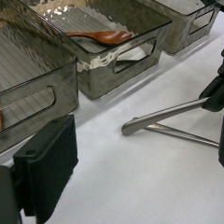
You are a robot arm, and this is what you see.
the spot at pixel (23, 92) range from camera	19.1 centimeters
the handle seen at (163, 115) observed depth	24.0 centimeters
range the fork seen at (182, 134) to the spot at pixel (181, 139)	0.6 centimeters
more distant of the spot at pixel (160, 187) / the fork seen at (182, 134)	The fork seen at (182, 134)
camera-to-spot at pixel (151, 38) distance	27.8 centimeters
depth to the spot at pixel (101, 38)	35.4 centimeters
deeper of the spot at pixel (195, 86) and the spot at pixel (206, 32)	The spot at pixel (206, 32)
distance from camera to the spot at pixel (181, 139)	25.0 centimeters
